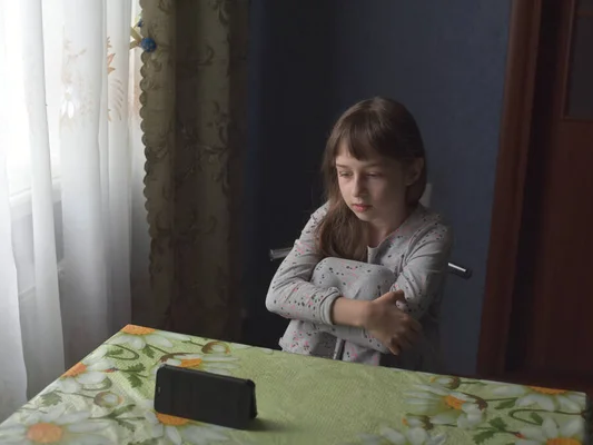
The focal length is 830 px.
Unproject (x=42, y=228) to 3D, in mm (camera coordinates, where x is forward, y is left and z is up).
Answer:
(1675, 514, -12)

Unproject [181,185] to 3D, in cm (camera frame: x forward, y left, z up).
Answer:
(227, 31, 10)

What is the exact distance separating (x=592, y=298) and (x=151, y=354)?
1981 millimetres

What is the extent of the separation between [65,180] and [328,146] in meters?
0.62

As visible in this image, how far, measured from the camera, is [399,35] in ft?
8.86

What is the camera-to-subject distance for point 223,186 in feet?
7.59

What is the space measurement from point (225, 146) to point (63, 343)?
2.34 feet

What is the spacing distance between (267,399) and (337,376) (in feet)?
0.44

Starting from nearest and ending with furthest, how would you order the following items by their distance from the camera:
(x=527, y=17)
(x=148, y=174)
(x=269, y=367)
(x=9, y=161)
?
(x=269, y=367) → (x=9, y=161) → (x=148, y=174) → (x=527, y=17)

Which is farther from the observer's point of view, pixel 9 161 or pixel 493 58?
pixel 493 58

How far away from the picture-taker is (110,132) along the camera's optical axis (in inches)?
77.8

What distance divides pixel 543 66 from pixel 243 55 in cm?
100

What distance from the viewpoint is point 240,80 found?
93.6 inches

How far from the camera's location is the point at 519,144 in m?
2.66

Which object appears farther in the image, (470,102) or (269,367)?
(470,102)

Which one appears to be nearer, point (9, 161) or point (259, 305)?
point (9, 161)

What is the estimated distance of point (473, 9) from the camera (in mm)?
2628

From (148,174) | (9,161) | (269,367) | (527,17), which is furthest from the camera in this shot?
(527,17)

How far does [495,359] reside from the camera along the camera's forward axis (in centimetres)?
287

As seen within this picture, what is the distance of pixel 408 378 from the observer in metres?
1.24

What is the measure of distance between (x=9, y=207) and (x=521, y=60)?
169cm

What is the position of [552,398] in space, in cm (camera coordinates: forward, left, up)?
(121, -37, -26)

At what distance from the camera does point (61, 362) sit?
1784mm
